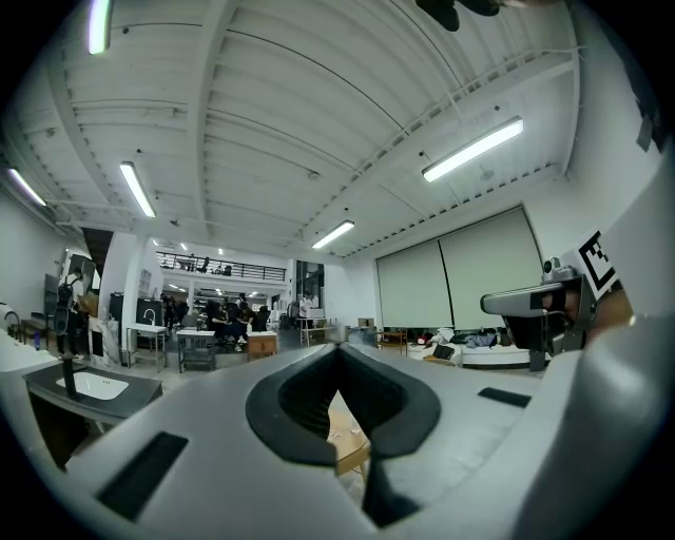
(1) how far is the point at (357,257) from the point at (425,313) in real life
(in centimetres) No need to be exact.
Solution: 245 centimetres.
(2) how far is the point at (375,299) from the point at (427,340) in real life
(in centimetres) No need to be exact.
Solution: 160 centimetres.
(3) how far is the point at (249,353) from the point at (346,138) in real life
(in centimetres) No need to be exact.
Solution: 390 centimetres.
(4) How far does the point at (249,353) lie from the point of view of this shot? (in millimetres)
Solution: 2808 millimetres.
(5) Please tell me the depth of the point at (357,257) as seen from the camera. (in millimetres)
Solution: 4727 millimetres.
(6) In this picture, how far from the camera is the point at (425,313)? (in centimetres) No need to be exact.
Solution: 311 centimetres.
